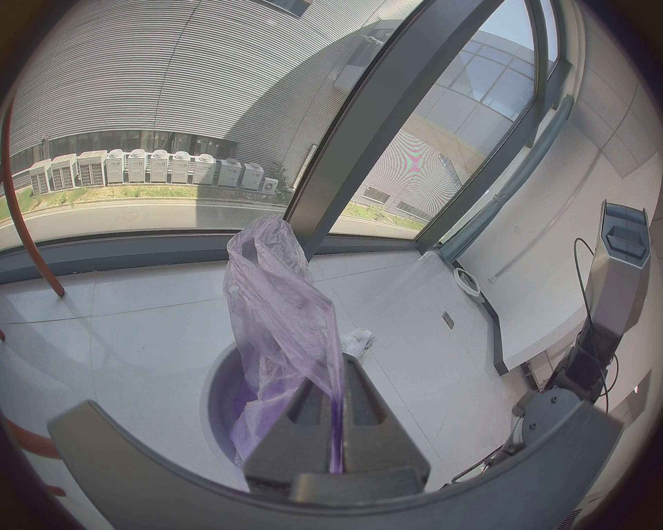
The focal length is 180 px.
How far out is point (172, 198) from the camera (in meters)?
0.375

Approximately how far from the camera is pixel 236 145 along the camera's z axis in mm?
376

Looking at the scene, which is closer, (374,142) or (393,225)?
(374,142)

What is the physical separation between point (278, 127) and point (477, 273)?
2829mm

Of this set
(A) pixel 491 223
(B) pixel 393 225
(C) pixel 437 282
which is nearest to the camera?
(B) pixel 393 225

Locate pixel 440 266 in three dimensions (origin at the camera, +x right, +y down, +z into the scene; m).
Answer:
(1.226, 0.010, 1.849)

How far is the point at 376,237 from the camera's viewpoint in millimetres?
1213

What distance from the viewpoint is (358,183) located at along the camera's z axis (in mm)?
477

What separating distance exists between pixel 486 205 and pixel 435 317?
1.747 meters

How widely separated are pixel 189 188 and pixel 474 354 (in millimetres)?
1793

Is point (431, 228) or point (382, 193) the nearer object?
point (382, 193)

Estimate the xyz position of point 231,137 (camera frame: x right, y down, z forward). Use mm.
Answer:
(-249, -319, 352)

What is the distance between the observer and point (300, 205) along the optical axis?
59.2cm

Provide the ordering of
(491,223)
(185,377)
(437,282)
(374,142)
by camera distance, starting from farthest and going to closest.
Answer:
1. (491,223)
2. (437,282)
3. (374,142)
4. (185,377)

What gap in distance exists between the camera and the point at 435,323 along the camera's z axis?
3.271ft

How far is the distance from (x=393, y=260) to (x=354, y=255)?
15.38 inches

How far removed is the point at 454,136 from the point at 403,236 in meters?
0.877

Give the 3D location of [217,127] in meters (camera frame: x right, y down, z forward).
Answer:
(-0.270, -0.328, 0.314)

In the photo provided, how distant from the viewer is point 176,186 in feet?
1.181

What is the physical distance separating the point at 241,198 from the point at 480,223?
2.432 meters

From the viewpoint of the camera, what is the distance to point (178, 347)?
32.1 cm

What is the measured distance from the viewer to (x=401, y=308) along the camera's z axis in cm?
90.2

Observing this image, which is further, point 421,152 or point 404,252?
point 404,252
